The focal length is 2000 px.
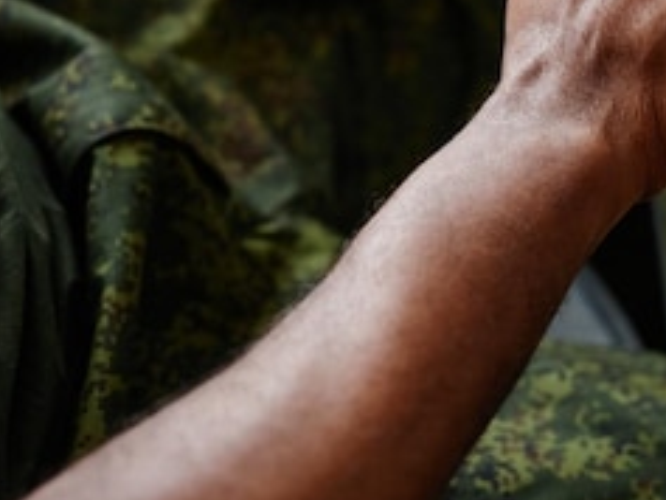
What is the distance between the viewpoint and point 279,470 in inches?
23.4

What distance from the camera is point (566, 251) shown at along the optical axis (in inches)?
25.6

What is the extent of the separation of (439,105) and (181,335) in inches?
10.1

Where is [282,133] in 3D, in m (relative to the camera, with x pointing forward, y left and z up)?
(0.97, 0.02, 0.06)

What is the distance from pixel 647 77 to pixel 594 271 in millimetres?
386

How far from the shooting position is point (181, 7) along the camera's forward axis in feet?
3.21

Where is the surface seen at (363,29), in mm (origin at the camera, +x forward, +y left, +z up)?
(1001, -15, 111)

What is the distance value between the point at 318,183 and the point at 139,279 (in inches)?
7.5

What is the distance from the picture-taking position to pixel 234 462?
0.59 m

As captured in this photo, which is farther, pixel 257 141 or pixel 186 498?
pixel 257 141

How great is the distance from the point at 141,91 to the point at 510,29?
210mm

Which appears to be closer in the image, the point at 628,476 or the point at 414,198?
the point at 414,198

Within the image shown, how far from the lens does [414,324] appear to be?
2.03ft

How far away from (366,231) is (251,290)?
0.67ft

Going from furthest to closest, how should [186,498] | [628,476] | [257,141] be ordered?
1. [257,141]
2. [628,476]
3. [186,498]

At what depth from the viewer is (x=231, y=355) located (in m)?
0.83

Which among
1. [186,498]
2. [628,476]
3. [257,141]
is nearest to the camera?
[186,498]

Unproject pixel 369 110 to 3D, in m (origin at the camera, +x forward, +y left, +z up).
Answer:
(1.00, -0.02, 0.07)

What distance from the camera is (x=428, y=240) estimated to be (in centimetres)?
63

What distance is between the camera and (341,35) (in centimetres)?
100

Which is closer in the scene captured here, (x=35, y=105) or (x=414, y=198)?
(x=414, y=198)

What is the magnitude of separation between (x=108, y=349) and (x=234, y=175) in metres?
0.16

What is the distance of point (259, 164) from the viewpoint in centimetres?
92
